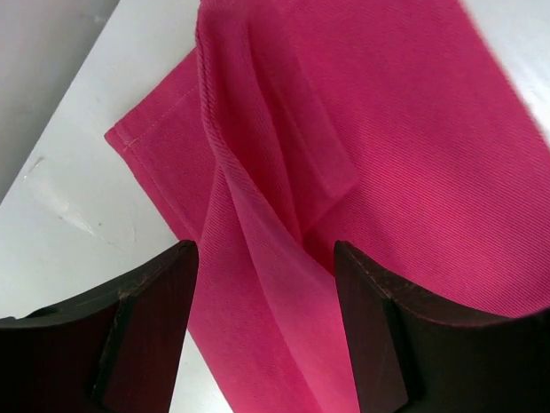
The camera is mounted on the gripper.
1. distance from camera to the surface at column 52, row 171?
~25.8 cm.
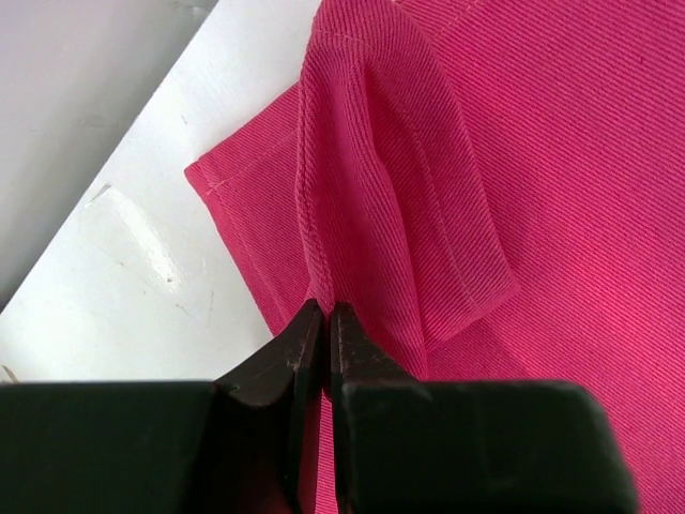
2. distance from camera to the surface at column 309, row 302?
~13.9 cm.
